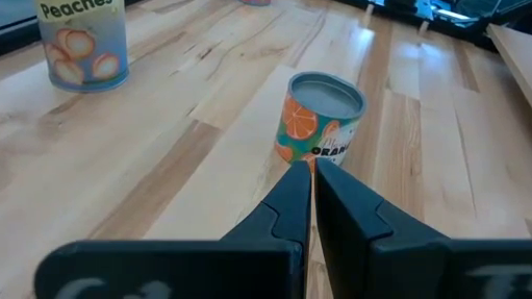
The real width of the orange-labelled can is roughly 6 centimeters.
